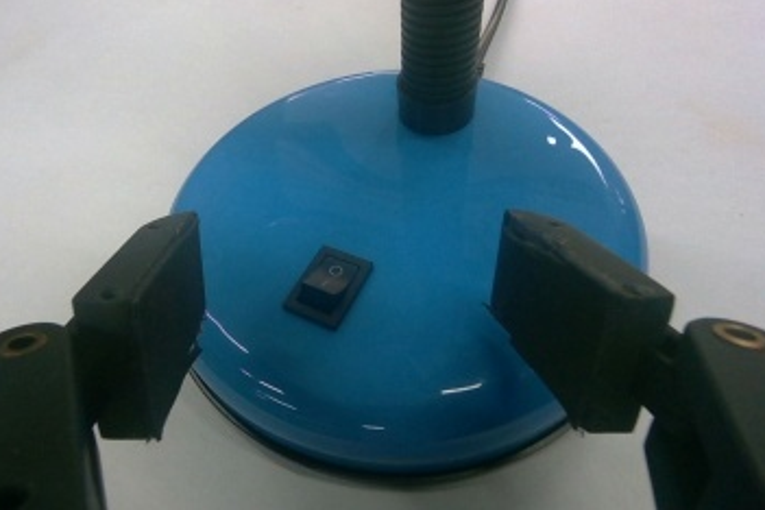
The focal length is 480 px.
Q: Teleop here, how wide is the black switch seen at <328, 286> so I can set the jaws, in mm?
A: Maybe 14 millimetres.
Q: Give me the depth of the black switch seen at <328, 286>. Measure in mm.
A: The depth is 118 millimetres.
